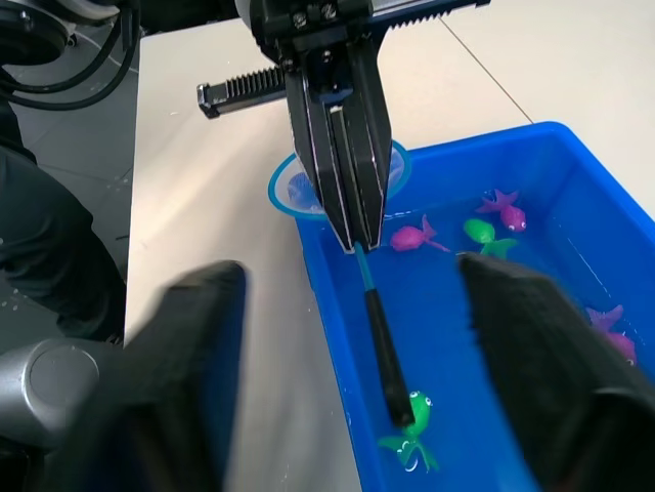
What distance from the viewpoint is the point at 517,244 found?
11.70 inches

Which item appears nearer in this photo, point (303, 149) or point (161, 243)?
point (303, 149)

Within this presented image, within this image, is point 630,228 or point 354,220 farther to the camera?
point 630,228

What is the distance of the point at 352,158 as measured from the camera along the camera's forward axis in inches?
5.23

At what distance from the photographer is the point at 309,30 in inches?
5.31

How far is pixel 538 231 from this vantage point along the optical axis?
0.302 metres

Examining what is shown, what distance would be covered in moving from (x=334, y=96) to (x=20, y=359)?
360 millimetres

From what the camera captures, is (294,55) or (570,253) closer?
(294,55)

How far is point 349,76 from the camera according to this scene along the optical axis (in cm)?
14.9

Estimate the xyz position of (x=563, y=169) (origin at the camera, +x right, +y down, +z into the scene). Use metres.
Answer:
(0.164, -0.051, 0.278)

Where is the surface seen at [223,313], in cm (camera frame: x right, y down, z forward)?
(-1.8, 1.2, 7.1)

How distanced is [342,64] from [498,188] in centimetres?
20.9

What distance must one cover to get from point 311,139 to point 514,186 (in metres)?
0.228

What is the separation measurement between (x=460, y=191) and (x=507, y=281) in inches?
9.53

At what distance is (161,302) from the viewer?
73mm

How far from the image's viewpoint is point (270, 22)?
0.432 ft

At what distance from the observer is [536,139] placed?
0.278 meters

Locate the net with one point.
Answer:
(380, 338)
